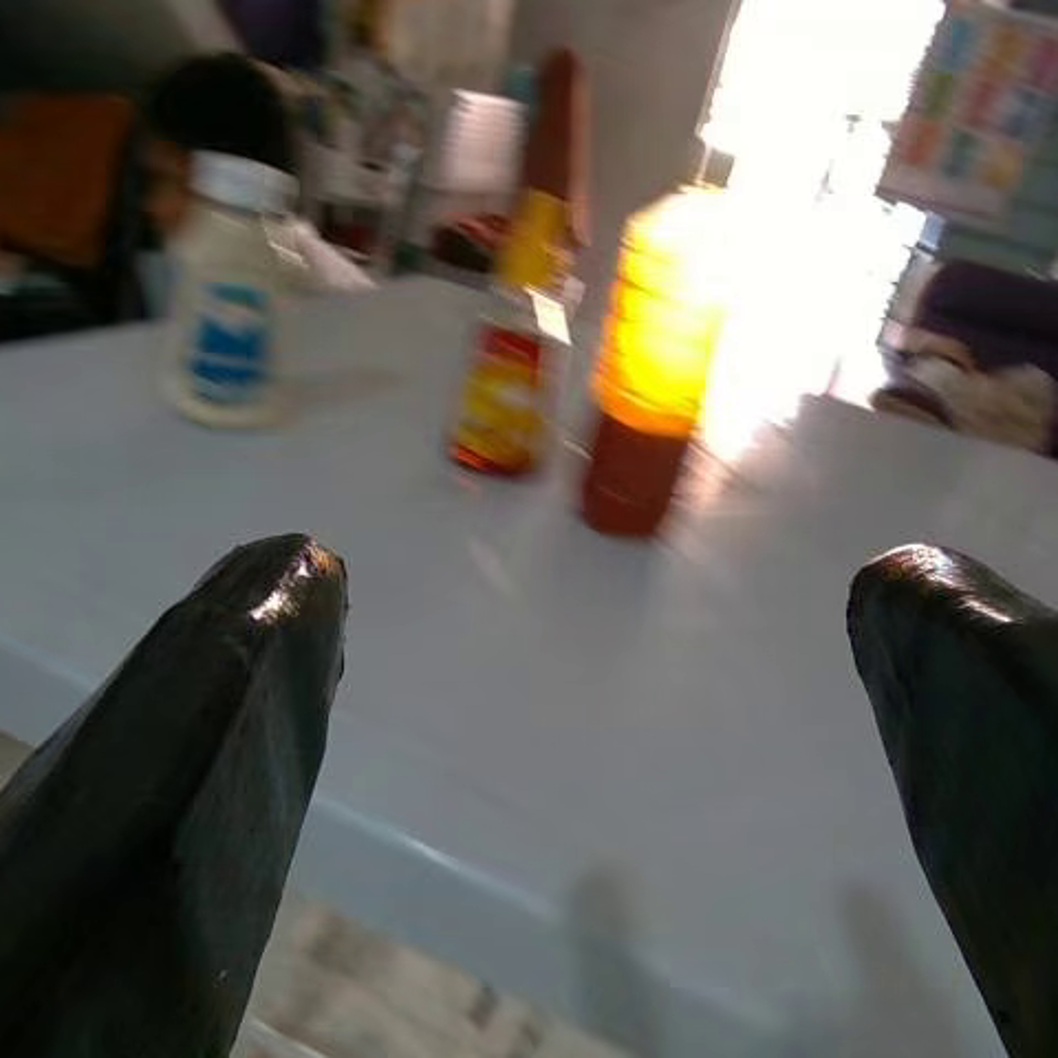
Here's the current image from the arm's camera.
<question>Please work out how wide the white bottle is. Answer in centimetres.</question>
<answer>It measures about 5 centimetres.</answer>
